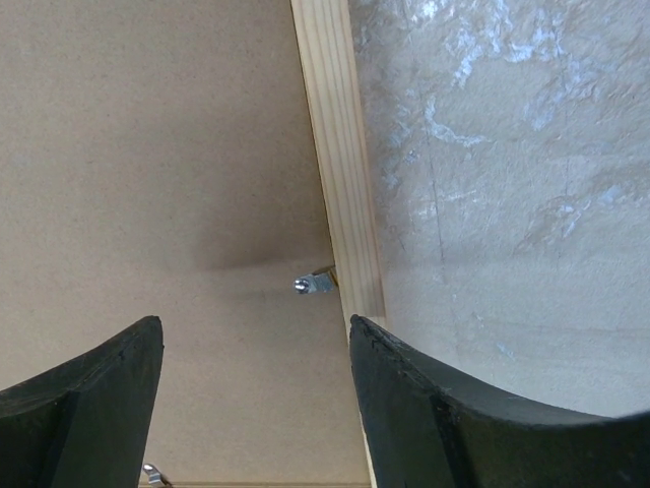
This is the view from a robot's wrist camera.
Q1. What is the depth gap between the gripper fingertips and the metal clip located at (317, 282), along the approach direction only? (in millimetres) Use a full sentence.
A1. Along the tool axis, the metal clip located at (317, 282) sits beyond the tool tip by 24 mm.

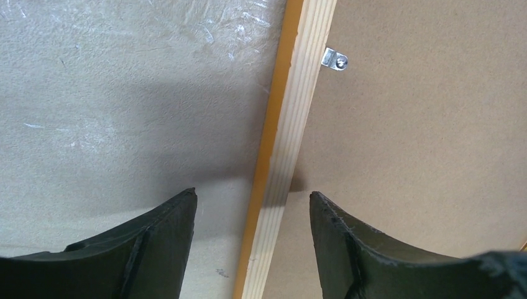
Q2. What is the depth gap between the gripper fingertips and the small metal clip located at (334, 59), along the approach direction only? (in millimetres) Use a full sentence.
A2. Along the tool axis, the small metal clip located at (334, 59) sits beyond the tool tip by 42 mm.

